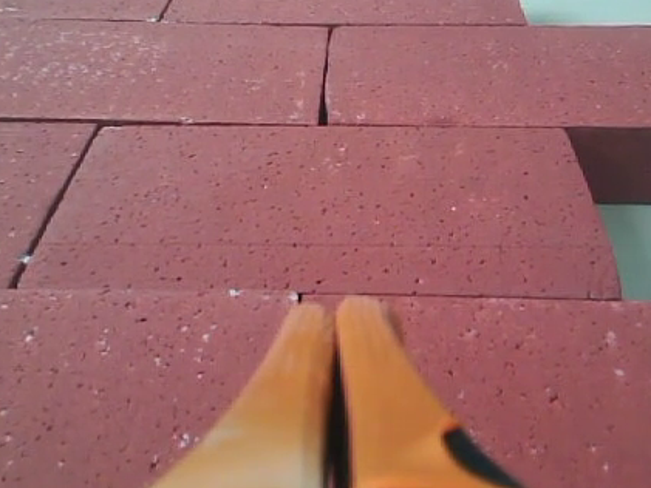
How far is the bricks from the end of the gripper fingers in cm? Reply in plain English. Close to 21.8 centimetres.
